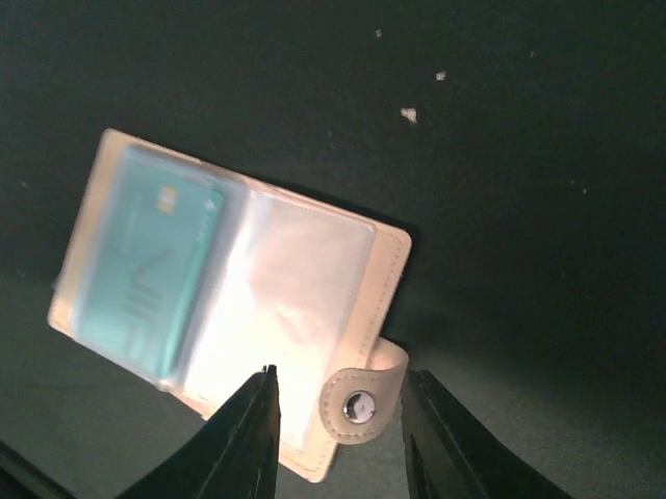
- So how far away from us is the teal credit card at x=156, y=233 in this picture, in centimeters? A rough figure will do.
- approx. 18 cm
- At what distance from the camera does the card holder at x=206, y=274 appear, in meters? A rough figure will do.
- approx. 0.17 m
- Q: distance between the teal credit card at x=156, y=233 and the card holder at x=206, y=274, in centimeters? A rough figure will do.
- approx. 3 cm
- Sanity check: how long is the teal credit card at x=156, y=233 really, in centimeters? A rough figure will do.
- approx. 10 cm
